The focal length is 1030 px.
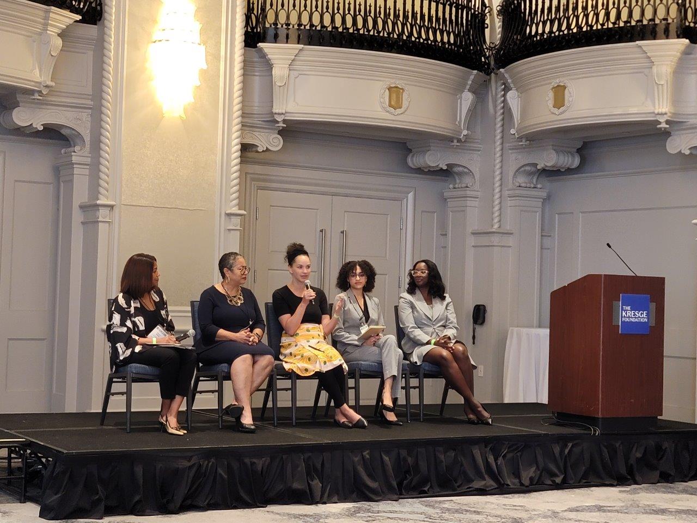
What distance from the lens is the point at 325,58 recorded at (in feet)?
25.4

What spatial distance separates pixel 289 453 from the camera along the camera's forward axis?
16.6 feet

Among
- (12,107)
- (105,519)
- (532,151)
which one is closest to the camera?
(105,519)

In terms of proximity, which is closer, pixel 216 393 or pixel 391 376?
pixel 391 376

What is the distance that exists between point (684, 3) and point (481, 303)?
2.93 meters

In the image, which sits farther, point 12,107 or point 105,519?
point 12,107

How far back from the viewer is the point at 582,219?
8.81m

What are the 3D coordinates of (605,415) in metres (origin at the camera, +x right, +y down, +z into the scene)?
(1.48, 0.89, 5.97)

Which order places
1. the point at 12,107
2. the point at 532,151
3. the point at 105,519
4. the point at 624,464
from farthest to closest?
the point at 532,151 > the point at 12,107 > the point at 624,464 > the point at 105,519

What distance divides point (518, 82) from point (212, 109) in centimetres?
251

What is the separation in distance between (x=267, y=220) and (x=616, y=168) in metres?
2.91

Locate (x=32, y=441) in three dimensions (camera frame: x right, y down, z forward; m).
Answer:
(-1.50, 0.85, 4.91)

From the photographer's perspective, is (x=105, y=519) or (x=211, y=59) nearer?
(x=105, y=519)

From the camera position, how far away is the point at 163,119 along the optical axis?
23.5ft

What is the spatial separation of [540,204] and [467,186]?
653mm

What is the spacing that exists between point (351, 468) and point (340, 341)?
1.32 metres

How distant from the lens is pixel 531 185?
8.80 m

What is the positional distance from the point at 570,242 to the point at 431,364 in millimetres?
2965

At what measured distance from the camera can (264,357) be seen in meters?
5.76

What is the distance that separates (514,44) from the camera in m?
8.20

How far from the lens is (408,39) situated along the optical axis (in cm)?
804

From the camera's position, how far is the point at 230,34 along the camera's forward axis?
7.46 m

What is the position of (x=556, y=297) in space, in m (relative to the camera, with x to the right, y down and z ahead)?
(1.28, 0.22, 6.32)
